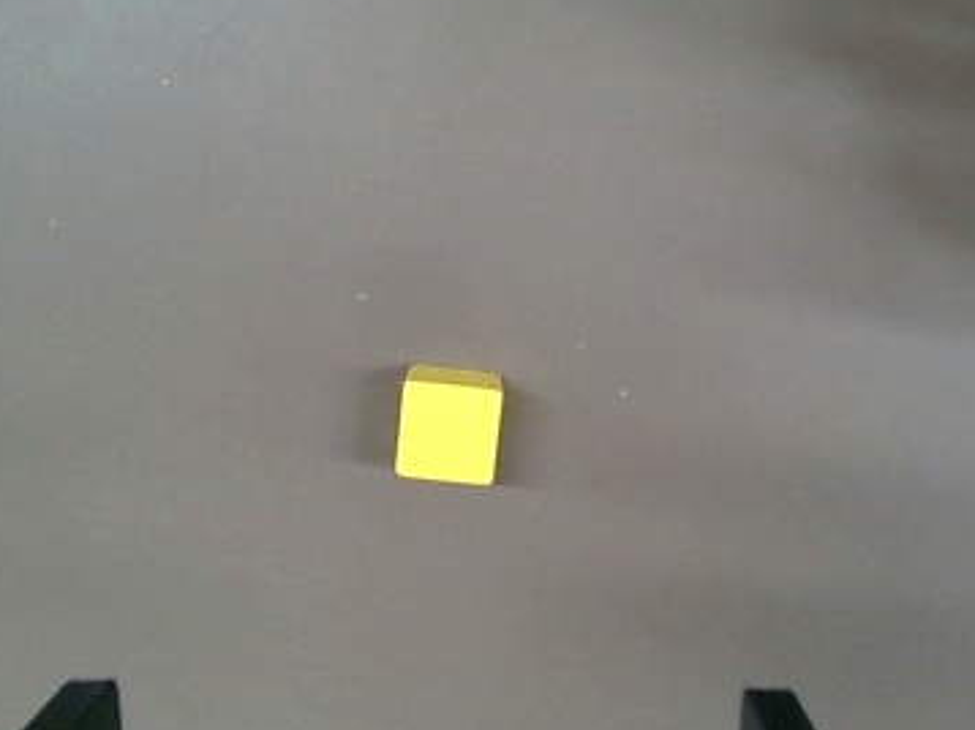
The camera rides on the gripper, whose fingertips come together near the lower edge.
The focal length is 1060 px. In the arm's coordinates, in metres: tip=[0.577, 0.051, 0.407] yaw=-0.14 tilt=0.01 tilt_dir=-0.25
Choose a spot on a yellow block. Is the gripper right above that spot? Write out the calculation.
Yellow block: pixel (453, 407)
Spot straight below the gripper: (473, 351)
Error right in the image ~ -0.009 m
Error up in the image ~ -0.020 m
Image right, in the arm's axes = (cos(yaw), sin(yaw)) = (cos(-0.14), sin(-0.14)) = (0.990, -0.140)
Image up, in the arm's axes = (-sin(yaw), cos(yaw)) = (0.140, 0.990)
Move = error right * image right + error up * image up = -0.009 * (0.990, -0.140) + (-0.020) * (0.140, 0.990) = (-0.012, -0.019) m
Target = tip + move = (0.577, 0.051) + (-0.012, -0.019) = (0.565, 0.032) m
Length of the move = sqrt((-0.012)**2 + (-0.019)**2) = 0.022 m
Lined up (within 0.02 m)? 0.022 >= 0.02, so no
